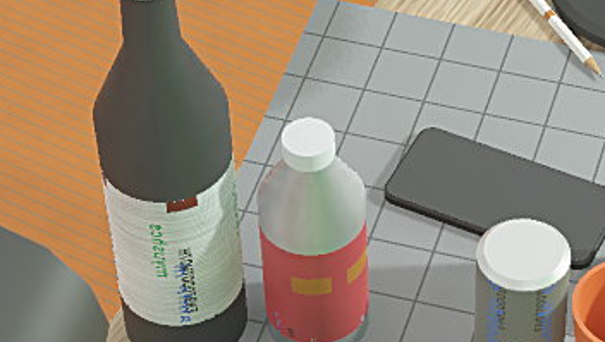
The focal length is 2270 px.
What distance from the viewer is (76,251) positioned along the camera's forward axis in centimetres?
247.1

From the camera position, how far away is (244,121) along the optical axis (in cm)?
259.4

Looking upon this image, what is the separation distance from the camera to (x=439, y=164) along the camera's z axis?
148.2 cm

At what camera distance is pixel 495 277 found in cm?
125.5
